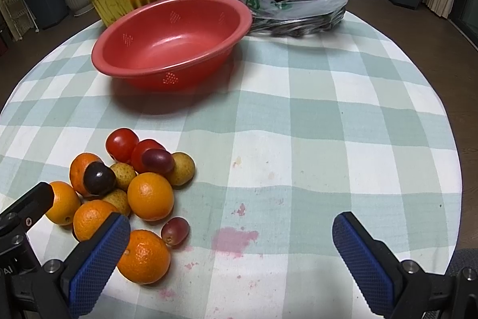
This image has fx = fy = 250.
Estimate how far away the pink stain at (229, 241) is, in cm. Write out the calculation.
Physical size ≈ 2.7 cm
Endpoints: (212, 239), (248, 245)
Size in the image = √((248 - 212)² + (245 - 239)²) = 36 px
Depth = focal length × physical size / size in the image = 250 × 2.7 / 36 = 18.8 cm
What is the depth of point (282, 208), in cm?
18.1
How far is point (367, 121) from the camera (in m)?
0.23
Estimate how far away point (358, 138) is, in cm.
21.5
